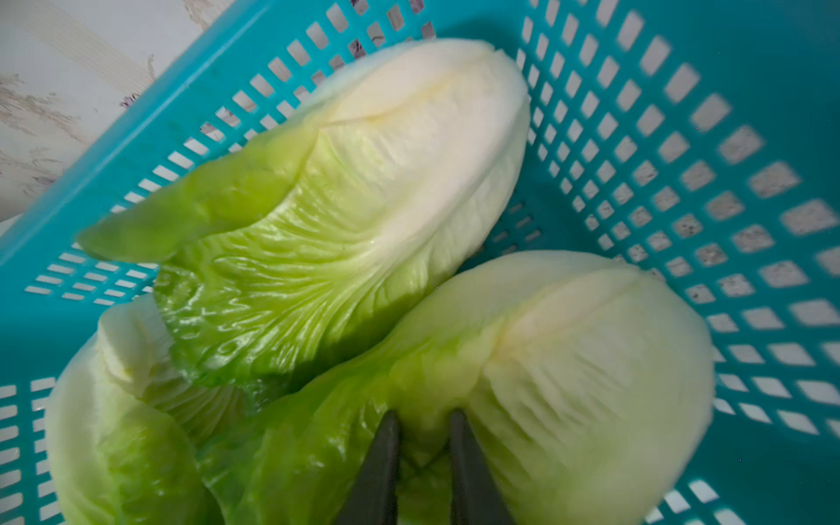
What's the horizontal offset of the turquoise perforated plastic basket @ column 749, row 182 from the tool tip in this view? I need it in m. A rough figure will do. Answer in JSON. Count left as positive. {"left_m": -0.08}
